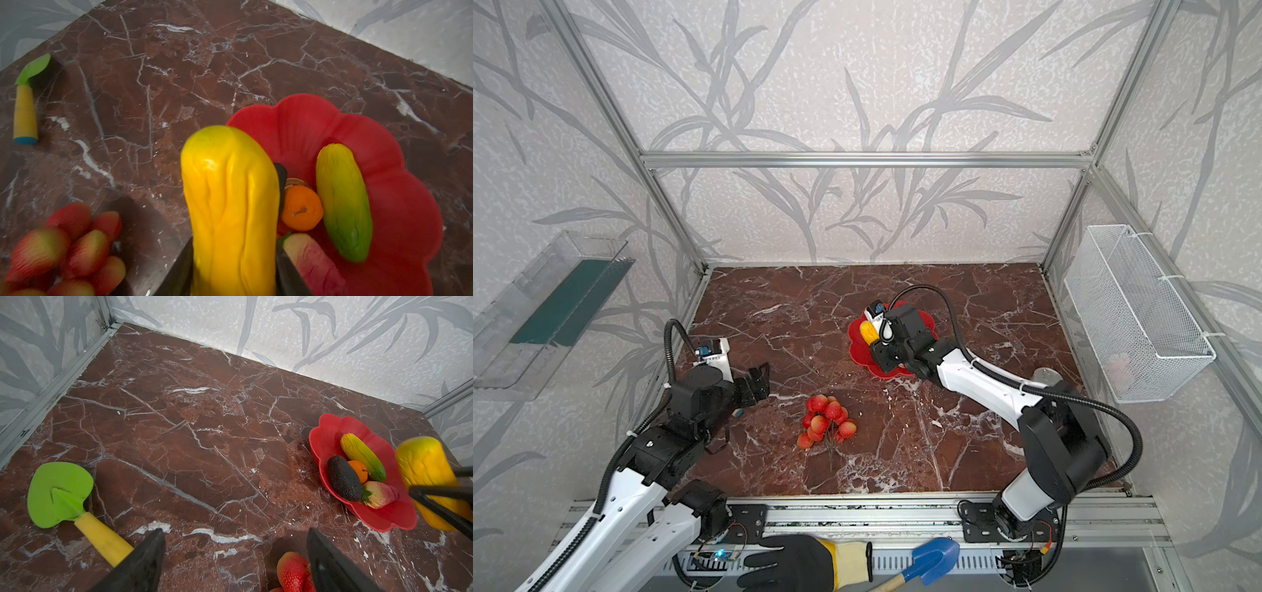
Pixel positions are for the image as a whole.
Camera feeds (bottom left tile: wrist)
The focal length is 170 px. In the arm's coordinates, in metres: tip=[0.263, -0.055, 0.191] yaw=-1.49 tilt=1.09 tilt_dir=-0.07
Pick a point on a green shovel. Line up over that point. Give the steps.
Green shovel: pixel (59, 493)
Spot straight below the gripper: (199, 555)
Offset right in the image ≈ -0.184 m
Offset up in the image ≈ 0.060 m
Image right, in the arm's axes = (cos(yaw), sin(yaw)) = (cos(-1.49), sin(-1.49)) = (0.081, -0.997)
Image up, in the arm's axes = (-sin(yaw), cos(yaw)) = (0.997, 0.081)
Move = offset right · image right + offset up · image up = -0.184 · (0.081, -0.997) + 0.060 · (0.997, 0.081) = (0.045, 0.188) m
New position = tip + move = (0.263, -0.055) + (0.045, 0.188) = (0.308, 0.133) m
Length of the move = √(0.045² + 0.188²) = 0.193 m
Lined up before moving (within 0.02 m)? 0.193 ≥ 0.02, so no
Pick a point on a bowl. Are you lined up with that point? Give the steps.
Bowl: pixel (325, 433)
Spot straight below the gripper: (199, 555)
Offset right in the image ≈ 0.275 m
Offset up in the image ≈ 0.236 m
Image right, in the arm's axes = (cos(yaw), sin(yaw)) = (cos(-1.49), sin(-1.49)) = (0.081, -0.997)
Image up, in the arm's axes = (-sin(yaw), cos(yaw)) = (0.997, 0.081)
Move = offset right · image right + offset up · image up = 0.275 · (0.081, -0.997) + 0.236 · (0.997, 0.081) = (0.258, -0.255) m
New position = tip + move = (0.263, -0.055) + (0.258, -0.255) = (0.521, -0.310) m
Length of the move = √(0.258² + (-0.255)²) = 0.363 m
Lined up (within 0.02 m)? 0.363 ≥ 0.02, so no
